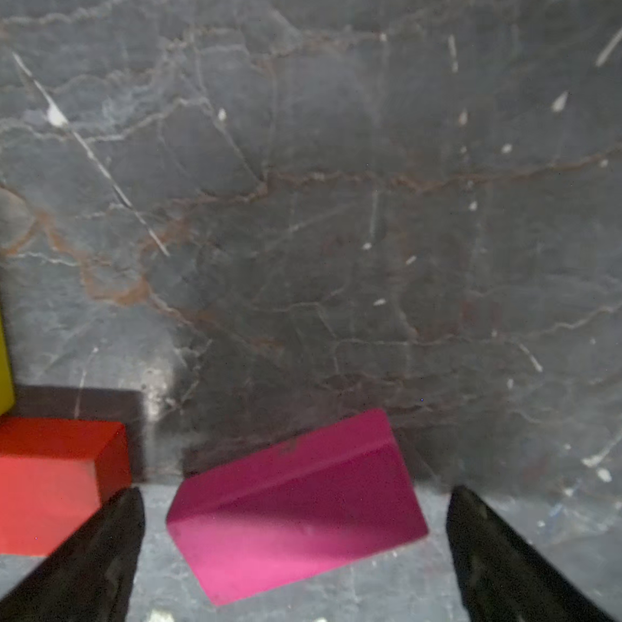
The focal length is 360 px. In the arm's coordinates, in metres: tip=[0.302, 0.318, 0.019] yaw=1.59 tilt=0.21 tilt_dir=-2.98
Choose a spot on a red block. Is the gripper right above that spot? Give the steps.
Red block: pixel (0, 492)
Where the gripper would land: (306, 505)
Offset right in the picture ≈ -0.072 m
Offset up in the picture ≈ 0.009 m
Picture right, in the arm's axes = (cos(yaw), sin(yaw)) = (cos(1.59), sin(1.59)) = (-0.019, 1.000)
Picture up, in the arm's axes = (-sin(yaw), cos(yaw)) = (-1.000, -0.019)
Move = offset right × picture right + offset up × picture up = -0.072 × (-0.019, 1.000) + 0.009 × (-1.000, -0.019) = (-0.008, -0.072) m
Goal = tip + move = (0.302, 0.318) + (-0.008, -0.072) = (0.294, 0.246) m
Distance to move = √((-0.008)² + (-0.072)²) = 0.072 m
Lined up (within 0.02 m)? 0.072 ≥ 0.02, so no
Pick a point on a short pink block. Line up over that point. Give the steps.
Short pink block: pixel (296, 510)
Where the gripper would land: (306, 505)
Offset right in the picture ≈ -0.002 m
Offset up in the picture ≈ 0.006 m
Picture right, in the arm's axes = (cos(yaw), sin(yaw)) = (cos(1.59), sin(1.59)) = (-0.019, 1.000)
Picture up, in the arm's axes = (-sin(yaw), cos(yaw)) = (-1.000, -0.019)
Move = offset right × picture right + offset up × picture up = -0.002 × (-0.019, 1.000) + 0.006 × (-1.000, -0.019) = (-0.006, -0.002) m
Goal = tip + move = (0.302, 0.318) + (-0.006, -0.002) = (0.296, 0.316) m
Distance to move = √((-0.006)² + (-0.002)²) = 0.006 m
Lined up before the move (within 0.02 m)? 0.006 < 0.02, so yes
